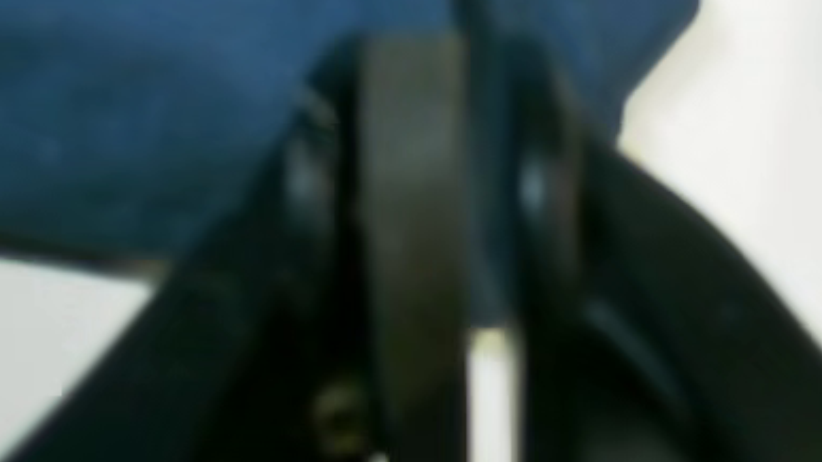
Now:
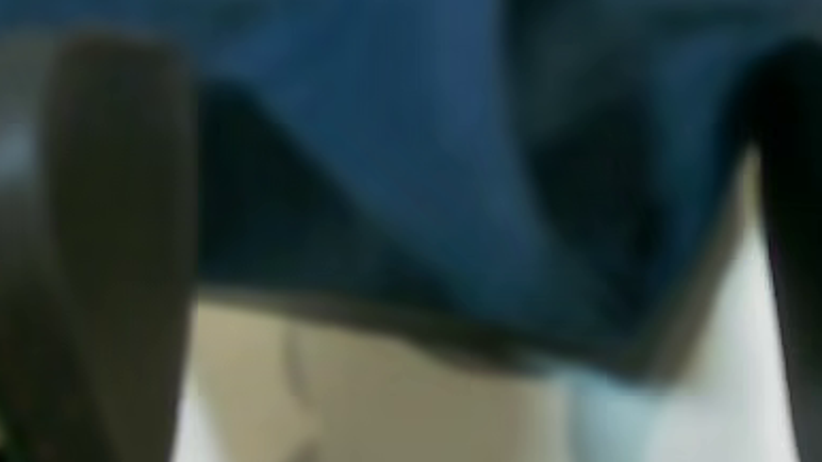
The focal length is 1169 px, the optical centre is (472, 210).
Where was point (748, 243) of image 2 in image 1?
hidden
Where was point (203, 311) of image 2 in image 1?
hidden
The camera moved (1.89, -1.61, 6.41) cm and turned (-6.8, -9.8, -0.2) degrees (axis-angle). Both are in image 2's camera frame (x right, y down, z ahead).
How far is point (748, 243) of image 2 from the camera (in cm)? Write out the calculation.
Match in image 1: hidden, so can't triangulate
Estimated depth ~ 12.5 cm
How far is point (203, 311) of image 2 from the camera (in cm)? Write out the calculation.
Match in image 1: hidden, so can't triangulate
Estimated depth ~ 12.7 cm
